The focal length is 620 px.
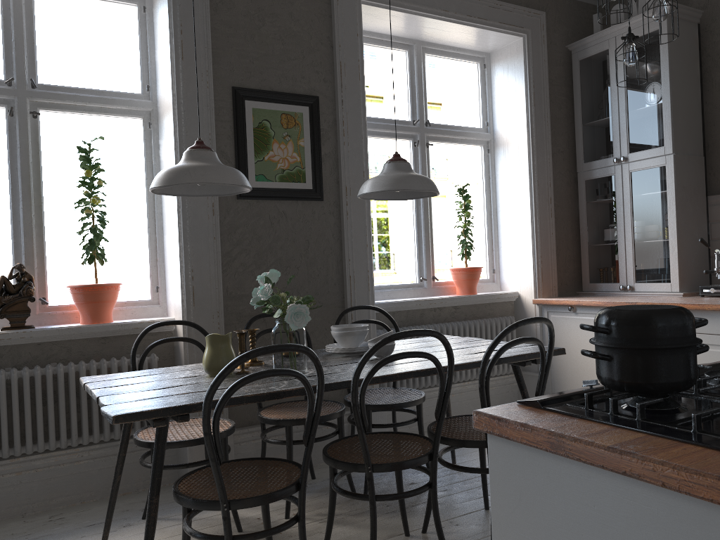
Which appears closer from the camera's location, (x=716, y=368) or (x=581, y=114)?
(x=716, y=368)

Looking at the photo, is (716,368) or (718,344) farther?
(718,344)

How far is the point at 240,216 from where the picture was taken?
11.2ft

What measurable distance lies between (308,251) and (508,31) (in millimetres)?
2236

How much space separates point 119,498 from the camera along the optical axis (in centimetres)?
321

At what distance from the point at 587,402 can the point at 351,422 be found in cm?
228

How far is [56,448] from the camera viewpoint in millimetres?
3131

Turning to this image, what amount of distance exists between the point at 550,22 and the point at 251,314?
124 inches

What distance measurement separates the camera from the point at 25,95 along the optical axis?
3.23 meters

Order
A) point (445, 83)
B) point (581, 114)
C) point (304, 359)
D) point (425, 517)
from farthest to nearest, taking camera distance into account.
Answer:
point (445, 83) > point (581, 114) > point (425, 517) > point (304, 359)

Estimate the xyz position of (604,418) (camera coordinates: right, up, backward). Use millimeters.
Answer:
(361, -246, -1035)

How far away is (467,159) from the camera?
9.31 meters

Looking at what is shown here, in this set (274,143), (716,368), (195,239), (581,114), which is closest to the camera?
(716,368)

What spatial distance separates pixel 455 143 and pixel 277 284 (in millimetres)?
1942

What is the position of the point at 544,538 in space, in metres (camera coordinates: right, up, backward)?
(0.26, -0.44, -1.02)

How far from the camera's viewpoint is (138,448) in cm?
330

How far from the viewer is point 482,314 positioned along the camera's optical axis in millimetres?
4580

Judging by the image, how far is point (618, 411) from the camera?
41.9 inches

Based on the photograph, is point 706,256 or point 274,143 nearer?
point 274,143

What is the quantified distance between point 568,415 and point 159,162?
309 cm

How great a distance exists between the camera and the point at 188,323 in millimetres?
3099

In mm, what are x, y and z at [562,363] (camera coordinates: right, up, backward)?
(1225, -648, -4335)

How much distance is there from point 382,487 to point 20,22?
304 centimetres
